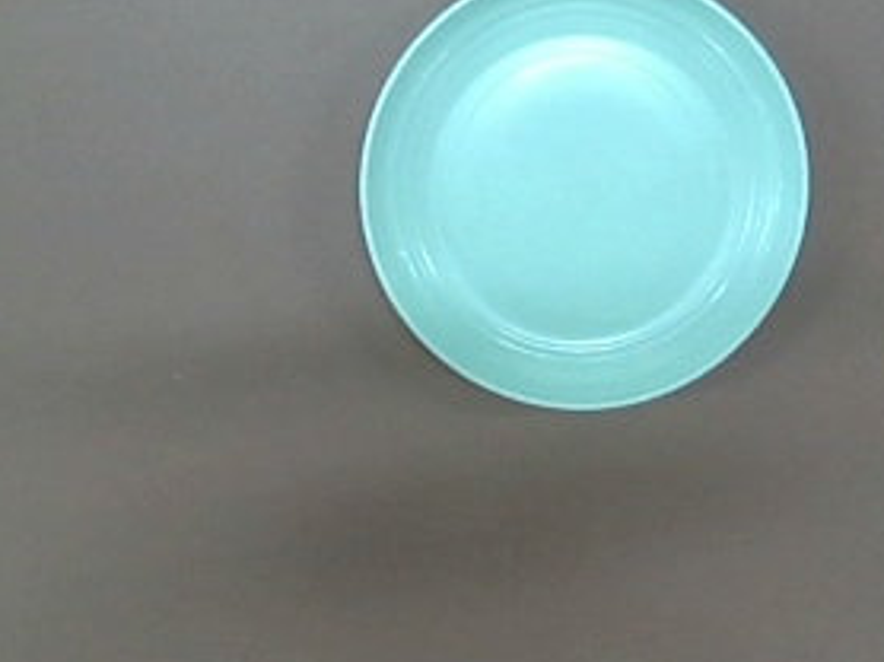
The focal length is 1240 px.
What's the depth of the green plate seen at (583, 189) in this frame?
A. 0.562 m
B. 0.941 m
A
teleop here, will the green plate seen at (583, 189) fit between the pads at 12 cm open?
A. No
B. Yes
A
